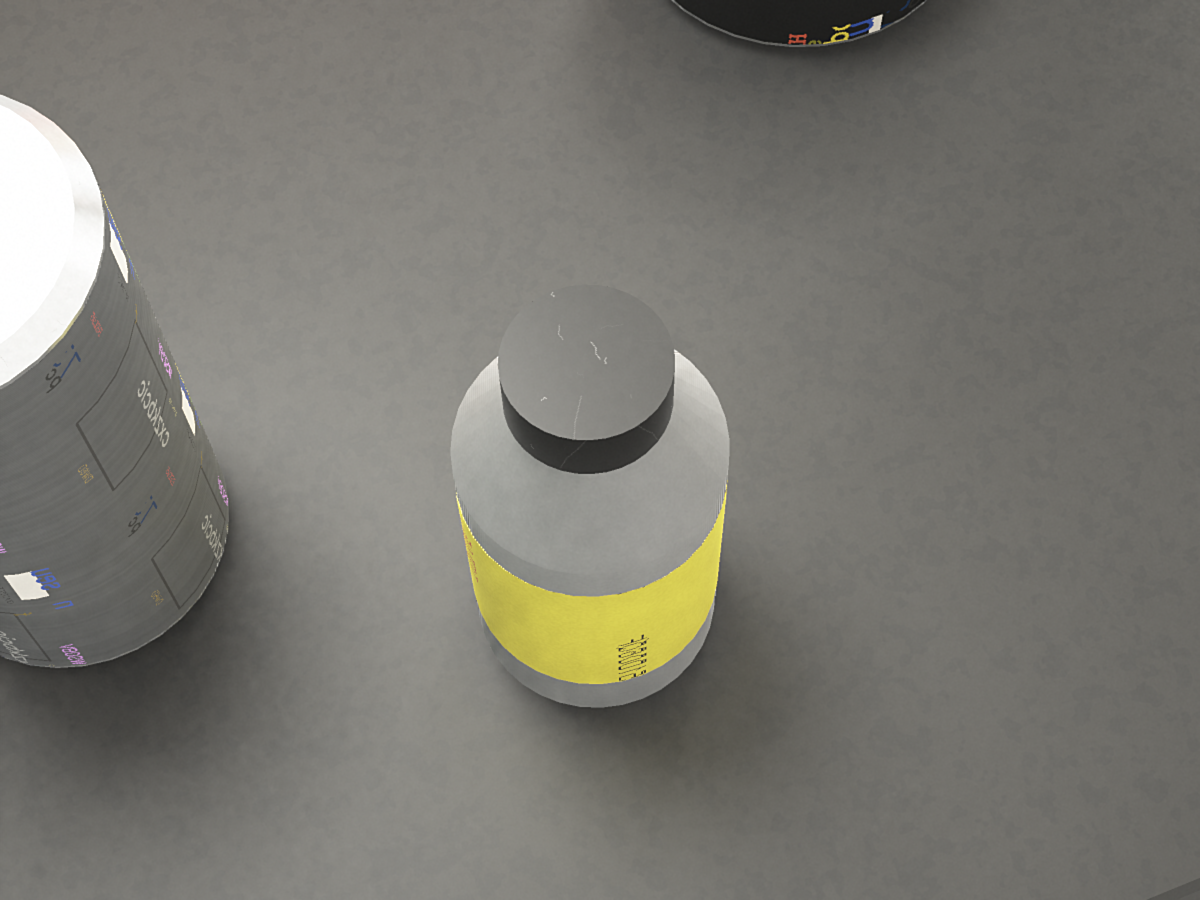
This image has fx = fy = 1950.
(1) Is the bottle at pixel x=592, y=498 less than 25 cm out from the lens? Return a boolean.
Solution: False
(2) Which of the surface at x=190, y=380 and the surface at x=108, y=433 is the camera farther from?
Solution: surface at x=190, y=380
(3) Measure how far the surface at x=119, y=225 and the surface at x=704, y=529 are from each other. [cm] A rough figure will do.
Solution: 19
